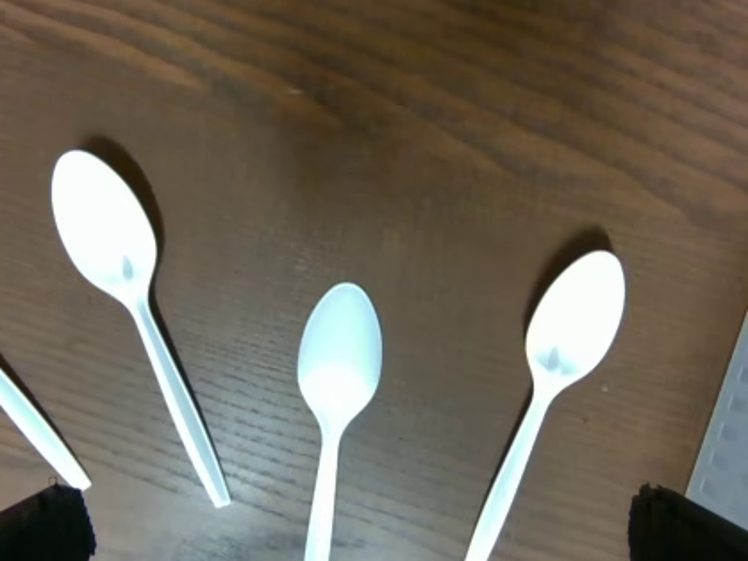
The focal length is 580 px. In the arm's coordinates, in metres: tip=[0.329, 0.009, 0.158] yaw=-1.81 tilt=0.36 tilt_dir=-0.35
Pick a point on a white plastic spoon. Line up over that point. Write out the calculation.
White plastic spoon: at (341, 345)
Spot straight below the gripper: (334, 354)
Gap right in the picture: about 0.003 m
Gap up in the picture: about 0.004 m
Picture right, in the arm's axes = (cos(yaw), sin(yaw)) = (cos(-1.81), sin(-1.81)) = (-0.237, -0.972)
Picture up, in the arm's axes = (-sin(yaw), cos(yaw)) = (0.972, -0.237)
Move = gap right * picture right + gap up * picture up = 0.003 * (-0.237, -0.972) + 0.004 * (0.972, -0.237) = (0.003, -0.004) m
New position = tip + move = (0.329, 0.009) + (0.003, -0.004) = (0.332, 0.005) m
Length of the move = sqrt(0.003^2 + (-0.004)^2) = 0.005 m
Already lined up (within 0.02 m)? 0.005 < 0.02, so yes
